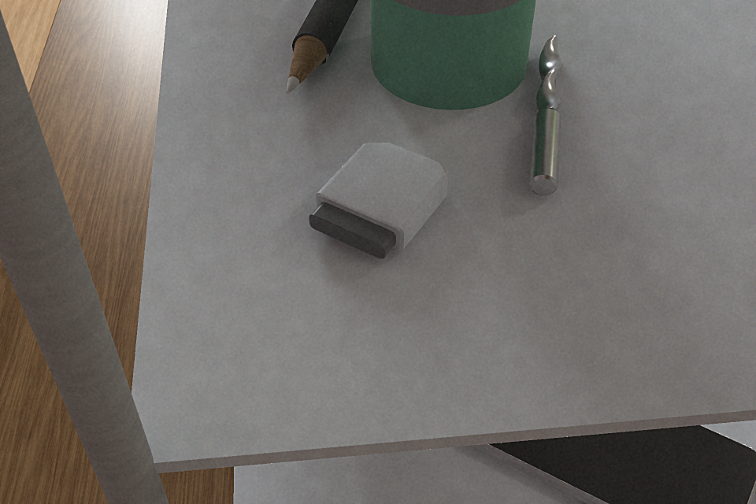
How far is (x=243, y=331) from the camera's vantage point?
0.275m

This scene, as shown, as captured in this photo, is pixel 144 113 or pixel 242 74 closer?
pixel 242 74

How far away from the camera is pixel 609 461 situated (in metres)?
0.511

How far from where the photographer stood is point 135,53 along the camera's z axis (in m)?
0.788

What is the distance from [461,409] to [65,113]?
56.6 cm

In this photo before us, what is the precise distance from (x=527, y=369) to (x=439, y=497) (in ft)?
0.849

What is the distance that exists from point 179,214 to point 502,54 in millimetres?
125

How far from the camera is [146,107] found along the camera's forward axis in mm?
739

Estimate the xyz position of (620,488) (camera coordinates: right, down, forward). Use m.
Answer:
(0.128, 0.125, 0.499)

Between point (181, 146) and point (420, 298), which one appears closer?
point (420, 298)

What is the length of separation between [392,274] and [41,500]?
12.41 inches

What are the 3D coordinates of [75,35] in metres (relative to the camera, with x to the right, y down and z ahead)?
(-0.258, -0.184, 0.806)

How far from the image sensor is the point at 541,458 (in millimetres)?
512

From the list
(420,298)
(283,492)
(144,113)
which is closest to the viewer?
(420,298)

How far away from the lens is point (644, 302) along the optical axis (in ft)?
0.927

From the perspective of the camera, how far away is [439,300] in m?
0.283

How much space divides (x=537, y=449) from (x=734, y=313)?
0.831 feet

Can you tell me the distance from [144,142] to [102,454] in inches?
20.20

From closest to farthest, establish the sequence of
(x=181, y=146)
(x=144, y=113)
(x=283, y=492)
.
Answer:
(x=181, y=146)
(x=283, y=492)
(x=144, y=113)

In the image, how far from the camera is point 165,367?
26.7 centimetres

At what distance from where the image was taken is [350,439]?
251mm

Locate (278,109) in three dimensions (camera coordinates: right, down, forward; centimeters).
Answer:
(-3.6, -5.2, 34.5)
